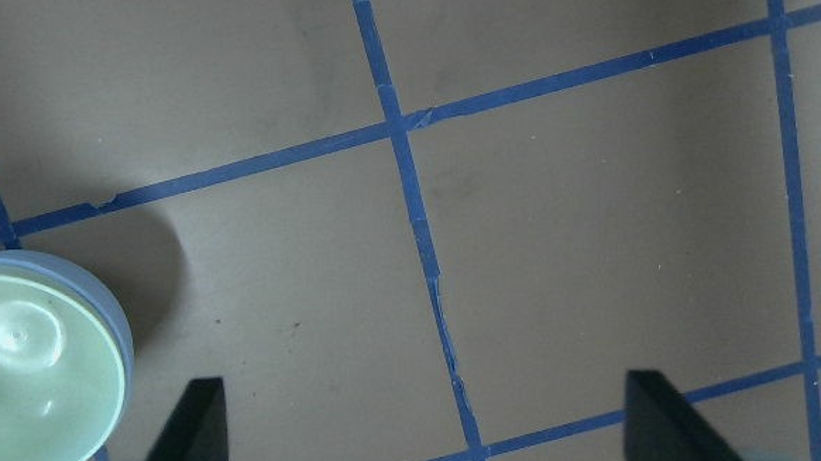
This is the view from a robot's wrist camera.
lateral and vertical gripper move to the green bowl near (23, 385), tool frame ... 9 in to the left, 5 in down
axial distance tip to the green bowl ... 9 in
